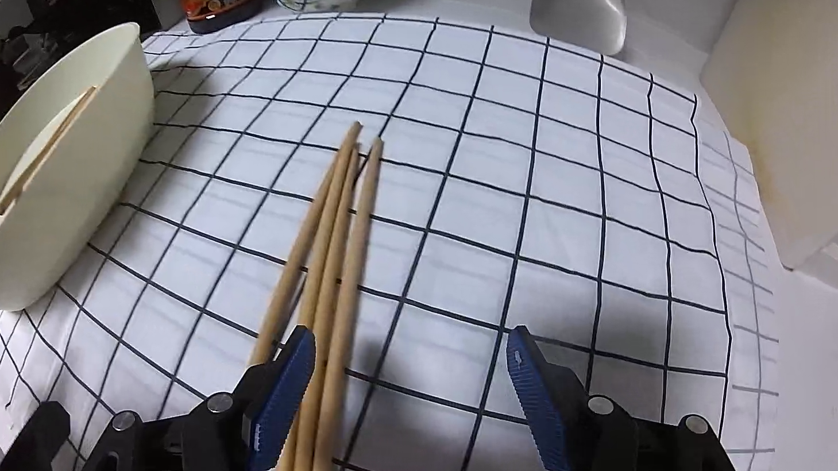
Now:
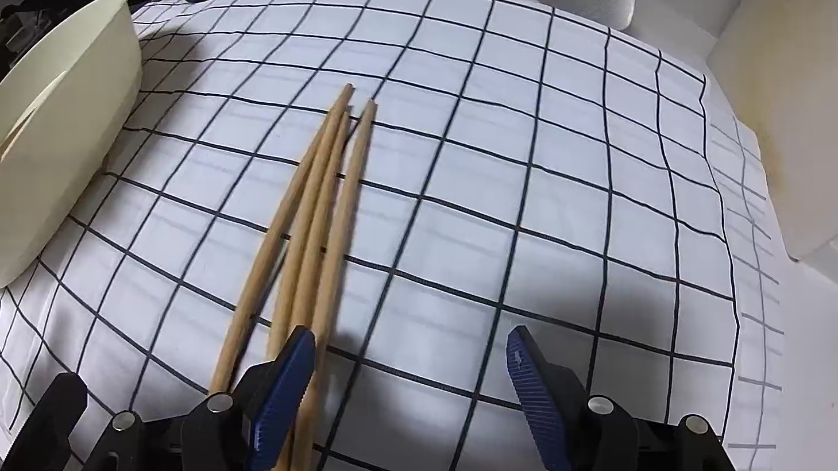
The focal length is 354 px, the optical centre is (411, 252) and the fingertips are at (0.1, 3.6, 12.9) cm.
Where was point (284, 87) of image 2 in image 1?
[294, 124]
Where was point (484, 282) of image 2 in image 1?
[487, 307]
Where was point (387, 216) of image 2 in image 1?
[397, 249]
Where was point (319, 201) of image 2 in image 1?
[333, 235]
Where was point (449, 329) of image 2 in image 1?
[456, 351]
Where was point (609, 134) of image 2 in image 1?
[602, 161]
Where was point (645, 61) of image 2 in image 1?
[637, 86]
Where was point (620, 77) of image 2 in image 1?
[613, 104]
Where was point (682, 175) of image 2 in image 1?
[674, 196]
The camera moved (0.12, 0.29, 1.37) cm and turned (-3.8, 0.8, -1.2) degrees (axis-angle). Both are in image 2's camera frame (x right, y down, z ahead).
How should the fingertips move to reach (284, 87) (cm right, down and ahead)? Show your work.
Same point in image 1: (294, 124)
Lens distortion: too large to triangulate
Depth ≈ 19.5 cm
Right of the camera ≈ -8.0 cm
Down from the camera ≈ -10.4 cm
From the fingertips = (right, down, depth) − fingertips = (-8.0, -10.4, 19.5) − (0.1, 3.6, 12.9) = (-8.1, -14.0, 6.6) cm
If I closed now, would that point be between the fingertips? no
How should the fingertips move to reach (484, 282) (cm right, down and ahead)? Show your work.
Same point in image 1: (487, 307)
Lens distortion: small
With the camera's turn undone = (487, 307) rotated by (3.8, -0.8, 1.2) degrees = (480, 285)
Disparity in x = 480 − 484 = -4 px, too small to triangulate
Depth ≈ 14.6 cm
Right of the camera = (x − centre x) × depth ÷ focal length = (484 − 411) × 14.6 ÷ 354 = 3.0 cm
Down from the camera = (y − centre y) × depth ÷ focal length = (282 − 252) × 14.6 ÷ 354 = 1.2 cm
From the fingertips = (right, down, depth) − fingertips = (3.0, 1.2, 14.6) − (0.1, 3.6, 12.9) = (2.9, -2.4, 1.7) cm
If I closed now, would that point be between the fingertips? no
